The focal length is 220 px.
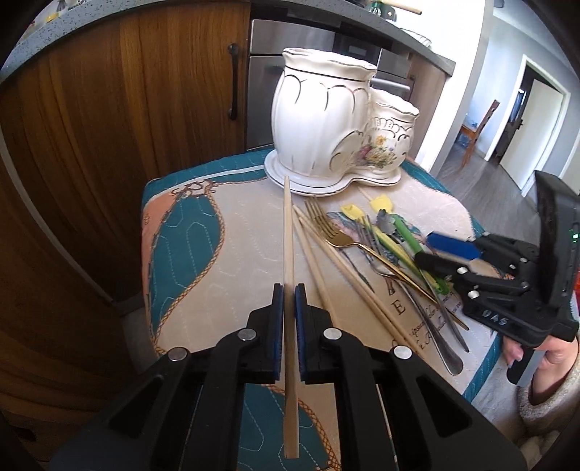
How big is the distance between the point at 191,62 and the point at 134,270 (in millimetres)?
488

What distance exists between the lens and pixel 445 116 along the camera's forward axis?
2.583ft

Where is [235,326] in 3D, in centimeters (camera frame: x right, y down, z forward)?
(-3.7, 6.4, 14.9)

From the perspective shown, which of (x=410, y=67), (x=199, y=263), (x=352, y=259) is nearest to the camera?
(x=199, y=263)

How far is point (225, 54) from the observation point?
271 millimetres

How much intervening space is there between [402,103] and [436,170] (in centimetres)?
123.9

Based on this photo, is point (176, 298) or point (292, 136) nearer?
point (176, 298)

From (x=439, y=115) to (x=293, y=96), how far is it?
1.14 m

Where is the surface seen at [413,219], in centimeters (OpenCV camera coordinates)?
(15.8, -2.3, 24.5)

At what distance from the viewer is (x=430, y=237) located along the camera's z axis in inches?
7.59

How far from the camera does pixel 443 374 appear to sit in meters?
0.13

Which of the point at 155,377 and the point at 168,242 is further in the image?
the point at 168,242

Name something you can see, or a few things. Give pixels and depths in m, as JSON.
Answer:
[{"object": "single wooden chopstick", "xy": [288, 232], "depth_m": 0.154}, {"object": "holder", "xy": [326, 120], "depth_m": 0.160}, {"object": "worktop", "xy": [225, 253], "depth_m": 0.186}]

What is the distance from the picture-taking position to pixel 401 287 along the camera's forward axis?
18.3cm

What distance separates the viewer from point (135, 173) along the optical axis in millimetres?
329

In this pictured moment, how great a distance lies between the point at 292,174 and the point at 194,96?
0.25m

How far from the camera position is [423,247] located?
216mm

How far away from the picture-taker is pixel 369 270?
19.2 centimetres
